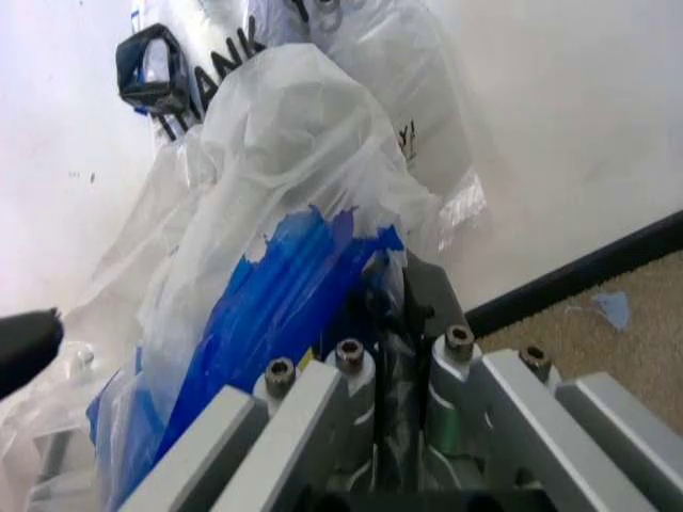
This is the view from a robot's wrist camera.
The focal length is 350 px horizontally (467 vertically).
- How far does the surface at (475, 308) lie from the point of view of this shot? (in mm)
- About 546 mm.
- If I'm looking through this camera, how far away is the surface at (639, 219)? (in mm)
- About 481 mm.
- What's the camera's distance to the surface at (663, 173)? (in mm)
- About 449 mm.
- What's the depth to the surface at (613, 332)? (in mm)
- About 478 mm.
- please estimate depth for the surface at (596, 220)
(in mm)
- About 478 mm.
- How far apart are the surface at (639, 219) and the surface at (644, 43) in real space, point to point? (in mm)
- About 195 mm.
- What's the depth of the surface at (644, 43) in this frame? (in mm)
- About 372 mm.
